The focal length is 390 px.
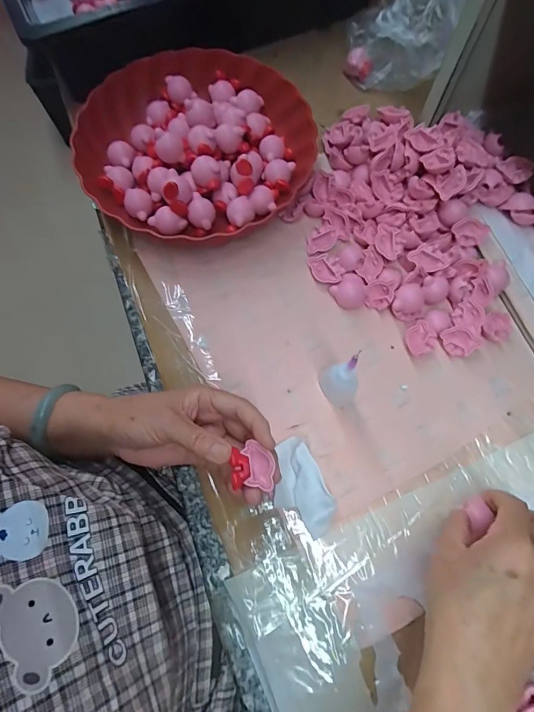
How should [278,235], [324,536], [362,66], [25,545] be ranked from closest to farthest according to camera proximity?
[25,545]
[324,536]
[278,235]
[362,66]

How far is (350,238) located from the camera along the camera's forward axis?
42.5cm

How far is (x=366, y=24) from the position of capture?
0.502m

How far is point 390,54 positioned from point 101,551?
2.029 ft

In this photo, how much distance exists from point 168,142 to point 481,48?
31.1cm

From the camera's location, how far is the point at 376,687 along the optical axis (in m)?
0.302

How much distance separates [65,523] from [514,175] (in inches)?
20.26

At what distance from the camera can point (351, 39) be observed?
492 mm

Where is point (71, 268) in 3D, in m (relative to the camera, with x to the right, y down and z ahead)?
(-0.370, -0.165, 0.745)

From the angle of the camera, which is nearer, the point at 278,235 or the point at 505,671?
the point at 505,671

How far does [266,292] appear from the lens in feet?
1.345

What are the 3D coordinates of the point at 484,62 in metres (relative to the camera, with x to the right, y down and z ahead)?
(0.212, -0.286, 0.383)

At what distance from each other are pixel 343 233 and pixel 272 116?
0.564 ft

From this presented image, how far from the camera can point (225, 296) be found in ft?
1.337

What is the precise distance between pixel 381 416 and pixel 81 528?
10.19 inches

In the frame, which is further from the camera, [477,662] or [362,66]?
[362,66]

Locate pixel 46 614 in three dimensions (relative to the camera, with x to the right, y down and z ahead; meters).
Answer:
(-0.119, 0.139, 0.212)

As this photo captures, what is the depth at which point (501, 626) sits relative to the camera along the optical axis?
0.769 ft

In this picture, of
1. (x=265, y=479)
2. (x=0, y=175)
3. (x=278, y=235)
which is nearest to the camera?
(x=265, y=479)

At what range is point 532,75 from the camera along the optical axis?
38.8 centimetres

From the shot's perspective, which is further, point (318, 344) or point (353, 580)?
point (318, 344)

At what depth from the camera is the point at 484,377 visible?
38.2 cm

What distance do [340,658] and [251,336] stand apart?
27.9 cm
